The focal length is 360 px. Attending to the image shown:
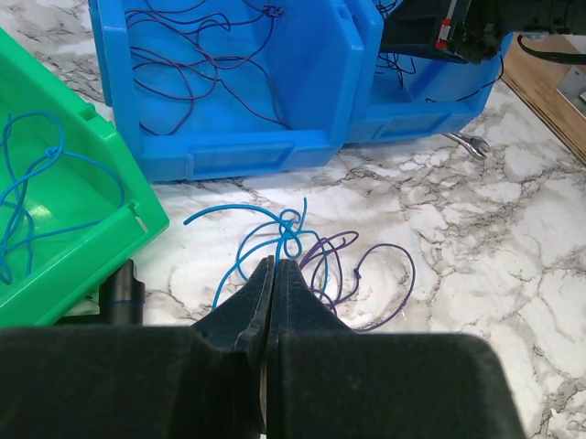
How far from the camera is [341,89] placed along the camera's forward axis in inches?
9.41

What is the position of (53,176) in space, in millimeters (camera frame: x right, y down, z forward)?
(-159, -31, 234)

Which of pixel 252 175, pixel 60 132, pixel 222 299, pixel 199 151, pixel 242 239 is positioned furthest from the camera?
pixel 252 175

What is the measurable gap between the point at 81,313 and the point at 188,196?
0.343 ft

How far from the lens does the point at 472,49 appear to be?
272 millimetres

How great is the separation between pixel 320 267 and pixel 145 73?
0.696 ft

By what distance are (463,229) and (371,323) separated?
0.498ft

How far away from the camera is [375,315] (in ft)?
0.938

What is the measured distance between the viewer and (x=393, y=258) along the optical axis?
0.313 meters

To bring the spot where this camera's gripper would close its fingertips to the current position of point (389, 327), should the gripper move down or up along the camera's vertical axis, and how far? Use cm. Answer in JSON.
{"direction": "down", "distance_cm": 6.5}

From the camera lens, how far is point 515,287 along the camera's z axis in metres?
0.352

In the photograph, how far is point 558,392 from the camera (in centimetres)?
32.2

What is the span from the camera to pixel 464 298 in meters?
0.324

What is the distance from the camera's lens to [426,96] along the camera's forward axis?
37.2cm

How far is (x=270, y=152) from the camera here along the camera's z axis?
0.250 metres

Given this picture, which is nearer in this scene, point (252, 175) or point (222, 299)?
point (222, 299)

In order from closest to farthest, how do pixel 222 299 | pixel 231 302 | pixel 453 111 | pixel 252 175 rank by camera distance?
pixel 231 302 → pixel 222 299 → pixel 252 175 → pixel 453 111

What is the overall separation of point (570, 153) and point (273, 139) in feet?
1.519

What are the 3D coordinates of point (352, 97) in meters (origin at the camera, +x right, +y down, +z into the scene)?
(0.039, -0.087, 0.245)

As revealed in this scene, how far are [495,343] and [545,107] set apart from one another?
355mm

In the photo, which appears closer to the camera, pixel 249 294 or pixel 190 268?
pixel 249 294

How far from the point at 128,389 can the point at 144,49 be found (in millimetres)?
330

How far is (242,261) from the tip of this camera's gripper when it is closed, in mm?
119

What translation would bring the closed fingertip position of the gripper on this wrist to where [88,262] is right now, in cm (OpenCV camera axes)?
(-10.5, 0.2, 4.1)

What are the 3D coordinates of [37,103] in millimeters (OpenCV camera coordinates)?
(-140, -65, 192)

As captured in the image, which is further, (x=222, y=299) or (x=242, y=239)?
(x=242, y=239)

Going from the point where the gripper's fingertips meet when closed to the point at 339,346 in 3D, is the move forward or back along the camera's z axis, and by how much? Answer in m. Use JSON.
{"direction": "back", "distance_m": 0.117}
